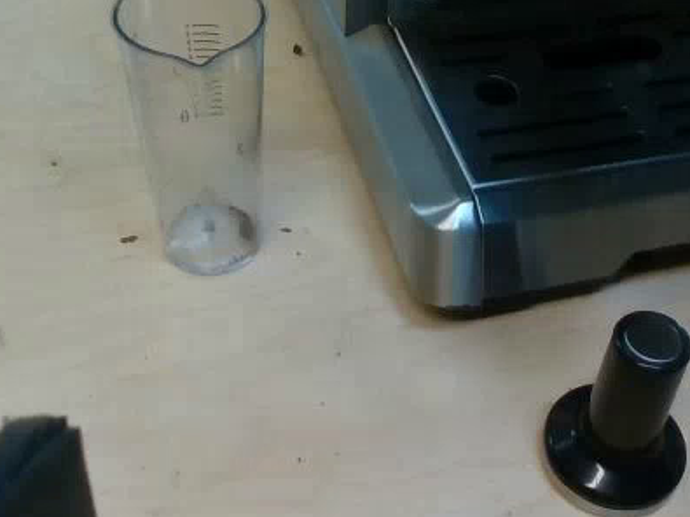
- Measure the drip tray @ 683,89 to the tamper @ 622,413, straight line.
- 6.3 inches
- How far would I have to move to get from the spot at pixel 643,434 to the spot at pixel 379,194 in a straight line?
- 5.8 inches
- Tell me the distance from the viewpoint to the drip tray @ 683,89.
- 17.1 inches
